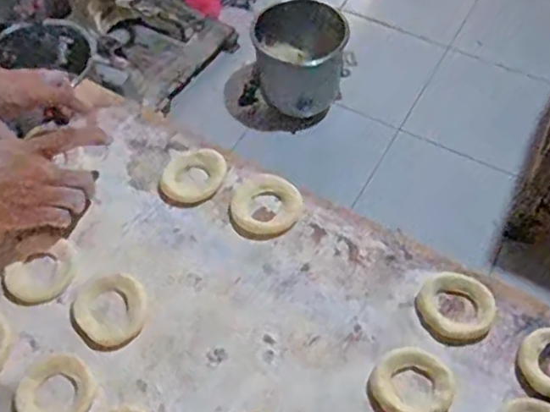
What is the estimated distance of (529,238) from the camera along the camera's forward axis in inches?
62.97

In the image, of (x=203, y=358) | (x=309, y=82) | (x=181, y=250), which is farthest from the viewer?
(x=309, y=82)

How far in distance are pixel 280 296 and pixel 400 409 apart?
0.141m

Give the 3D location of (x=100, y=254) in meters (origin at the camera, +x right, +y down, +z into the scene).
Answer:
(-0.164, 0.045, 0.583)

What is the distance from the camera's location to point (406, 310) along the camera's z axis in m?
0.547

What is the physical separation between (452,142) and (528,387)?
1.449 meters

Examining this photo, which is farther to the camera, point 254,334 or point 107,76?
point 107,76

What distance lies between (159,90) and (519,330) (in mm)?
1599

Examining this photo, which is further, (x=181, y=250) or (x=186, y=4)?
(x=186, y=4)

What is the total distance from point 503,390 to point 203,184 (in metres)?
0.335

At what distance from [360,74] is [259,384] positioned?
1470mm

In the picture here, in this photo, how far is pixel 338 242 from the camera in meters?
0.585

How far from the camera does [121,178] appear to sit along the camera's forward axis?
2.105 feet

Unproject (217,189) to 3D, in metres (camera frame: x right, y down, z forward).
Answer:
(-0.058, -0.016, 0.626)

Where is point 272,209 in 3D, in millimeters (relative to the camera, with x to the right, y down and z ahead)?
(-3, 3, 607)

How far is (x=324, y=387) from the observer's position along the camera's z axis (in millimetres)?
514

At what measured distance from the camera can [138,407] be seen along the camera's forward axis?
505 millimetres

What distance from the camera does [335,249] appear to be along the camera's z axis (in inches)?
22.90

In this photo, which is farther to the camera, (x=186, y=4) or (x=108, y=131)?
(x=186, y=4)

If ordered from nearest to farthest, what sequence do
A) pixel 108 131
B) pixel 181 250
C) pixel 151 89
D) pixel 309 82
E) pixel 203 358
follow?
pixel 203 358 < pixel 181 250 < pixel 108 131 < pixel 309 82 < pixel 151 89

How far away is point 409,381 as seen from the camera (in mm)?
508

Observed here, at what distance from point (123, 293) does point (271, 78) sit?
1.299 metres

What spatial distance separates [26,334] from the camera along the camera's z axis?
54.3cm
